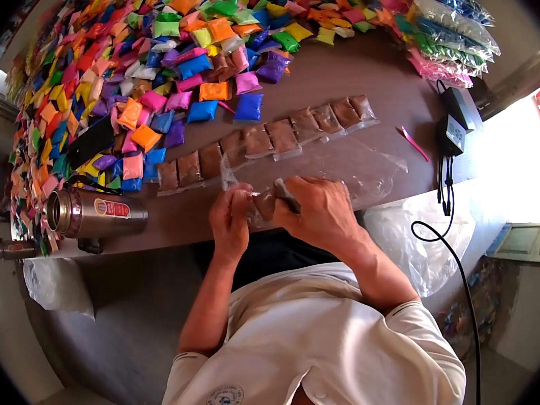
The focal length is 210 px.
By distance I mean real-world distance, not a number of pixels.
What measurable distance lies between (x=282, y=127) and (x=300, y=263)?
11.03 inches

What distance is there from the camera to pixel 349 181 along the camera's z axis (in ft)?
1.199

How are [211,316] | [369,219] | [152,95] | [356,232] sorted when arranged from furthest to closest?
1. [369,219]
2. [152,95]
3. [211,316]
4. [356,232]

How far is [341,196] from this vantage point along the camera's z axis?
0.837 feet

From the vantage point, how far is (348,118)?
36.9 centimetres

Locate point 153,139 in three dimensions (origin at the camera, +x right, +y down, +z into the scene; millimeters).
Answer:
(-247, -133, 375)

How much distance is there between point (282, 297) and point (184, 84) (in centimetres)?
47.6

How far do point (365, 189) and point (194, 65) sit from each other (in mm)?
426

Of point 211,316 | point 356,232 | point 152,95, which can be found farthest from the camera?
point 152,95

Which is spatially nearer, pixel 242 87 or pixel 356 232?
pixel 356 232

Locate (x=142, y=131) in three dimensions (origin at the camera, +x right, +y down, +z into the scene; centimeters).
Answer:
(-27.3, -15.1, 36.2)

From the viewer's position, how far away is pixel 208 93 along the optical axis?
0.386m

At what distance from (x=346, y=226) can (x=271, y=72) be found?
1.129 feet

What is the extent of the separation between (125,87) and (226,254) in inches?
18.61

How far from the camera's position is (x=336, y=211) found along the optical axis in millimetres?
242

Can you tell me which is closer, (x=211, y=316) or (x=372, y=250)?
(x=372, y=250)

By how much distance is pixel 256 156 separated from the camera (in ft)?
1.201

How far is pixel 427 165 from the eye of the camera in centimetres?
36.2

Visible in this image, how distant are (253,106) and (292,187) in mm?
216

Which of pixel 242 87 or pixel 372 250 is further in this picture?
pixel 242 87

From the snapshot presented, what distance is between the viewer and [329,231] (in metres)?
0.243

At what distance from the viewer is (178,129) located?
1.244 feet

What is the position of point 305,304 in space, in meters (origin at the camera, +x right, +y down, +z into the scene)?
(0.060, 0.172, 0.316)
